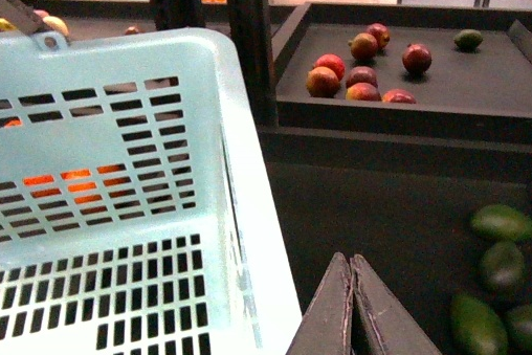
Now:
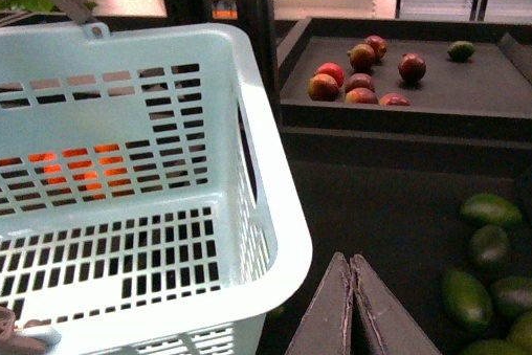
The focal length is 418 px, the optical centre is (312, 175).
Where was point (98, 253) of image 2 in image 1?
[71, 293]
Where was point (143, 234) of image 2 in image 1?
[123, 268]
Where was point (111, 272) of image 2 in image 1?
[85, 317]
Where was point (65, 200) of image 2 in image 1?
[33, 231]
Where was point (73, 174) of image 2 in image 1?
[39, 203]
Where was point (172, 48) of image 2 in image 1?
[143, 60]
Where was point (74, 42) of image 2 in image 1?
[25, 56]
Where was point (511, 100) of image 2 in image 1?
[522, 95]
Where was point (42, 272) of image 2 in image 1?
[6, 318]
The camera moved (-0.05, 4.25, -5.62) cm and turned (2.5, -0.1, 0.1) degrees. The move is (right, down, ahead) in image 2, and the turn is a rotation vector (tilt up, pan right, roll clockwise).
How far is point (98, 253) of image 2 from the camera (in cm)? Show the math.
In image 1: (71, 293)
Lens distortion: small
Corrected for the turn = (71, 293) rotated by (-2.5, 0.1, -0.1) degrees = (69, 313)
Parallax in y = 313 - 253 = 60 px
Pixels from centre = 313 - 175 = 138 px
Depth = (focal length * move down - pixels from centre * move ahead) / parallax = (418 * 4.25 - 138 * (-5.62)) / 60 = (1776.5 - (-775.56)) / 60 = 2552.06 / 60 = 42.5 cm
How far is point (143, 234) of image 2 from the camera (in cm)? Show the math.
In image 1: (123, 268)
Lens distortion: small
Corrected for the turn = (123, 268) rotated by (-2.5, 0.1, -0.1) degrees = (122, 288)
Parallax in y = 288 - 234 = 54 px
Pixels from centre = 288 - 175 = 113 px
Depth = (focal length * move down - pixels from centre * move ahead) / parallax = (418 * 4.25 - 113 * (-5.62)) / 54 = (1776.5 - (-635.06)) / 54 = 2411.56 / 54 = 44.7 cm
